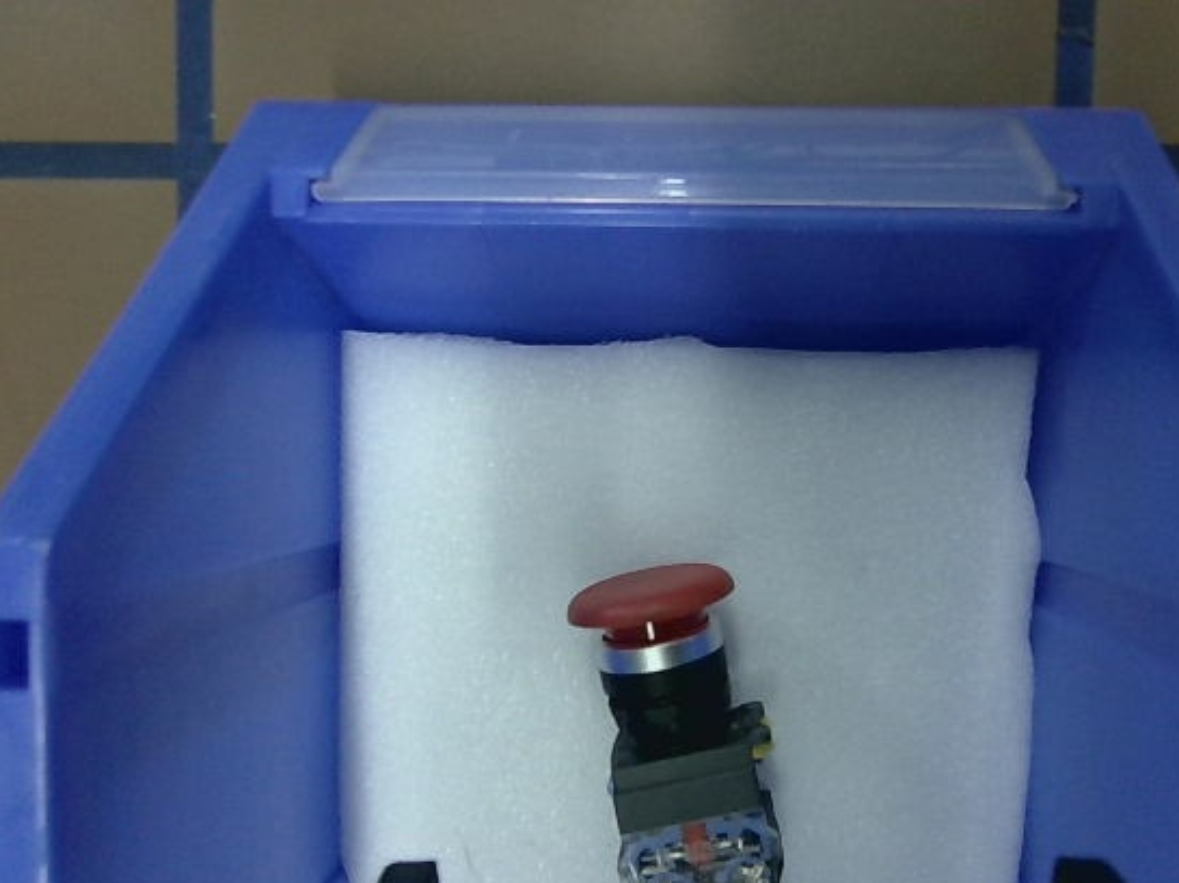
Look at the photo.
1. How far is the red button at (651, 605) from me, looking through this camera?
21 cm or so.
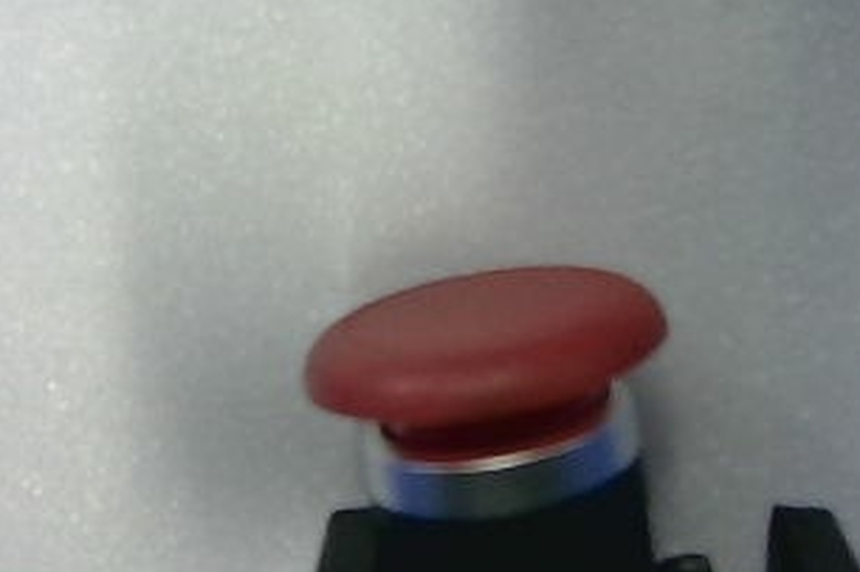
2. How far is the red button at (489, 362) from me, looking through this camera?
12 cm or so.
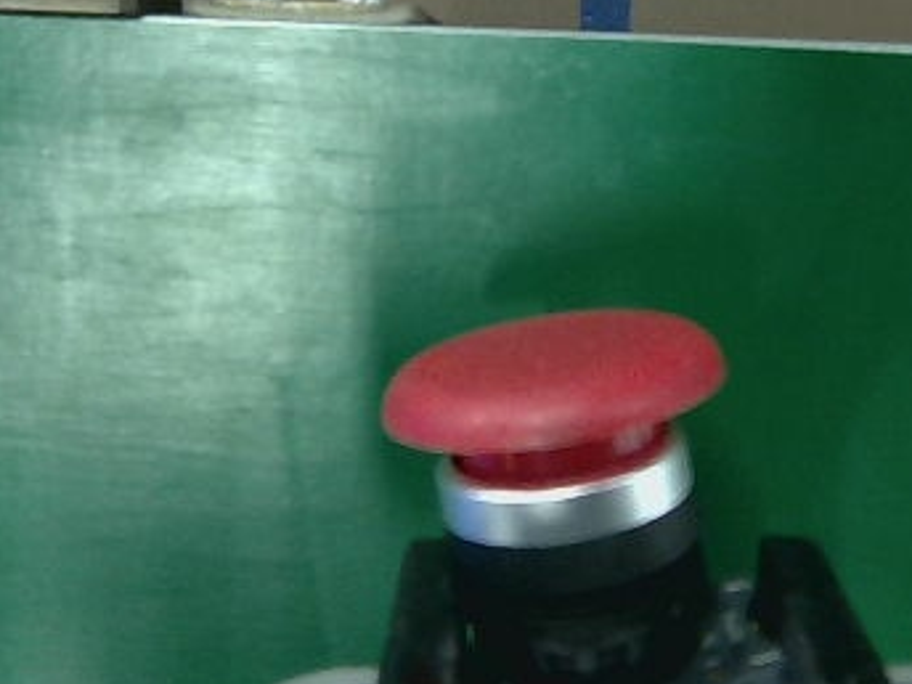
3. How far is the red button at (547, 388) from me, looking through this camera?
13 cm or so.
